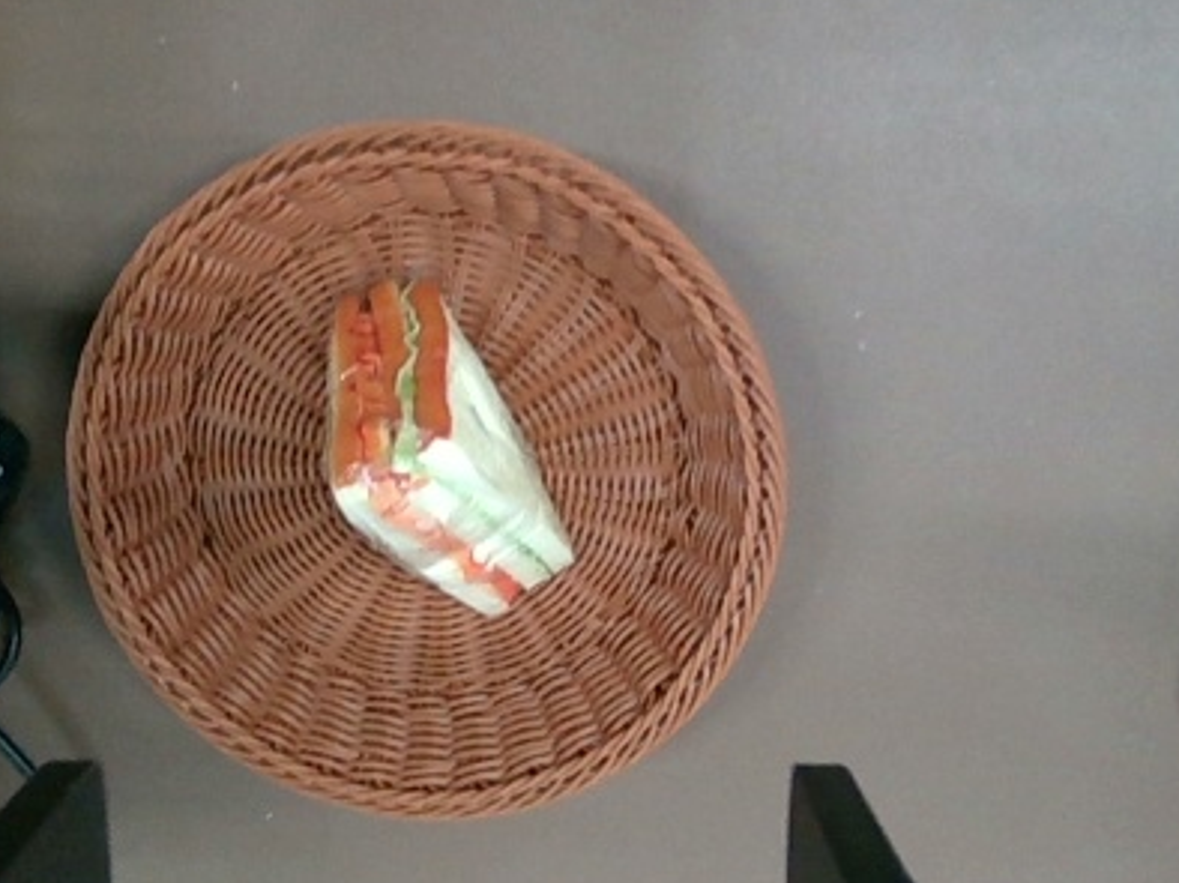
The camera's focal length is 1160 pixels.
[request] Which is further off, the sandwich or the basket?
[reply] the basket
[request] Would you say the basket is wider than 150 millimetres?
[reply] yep
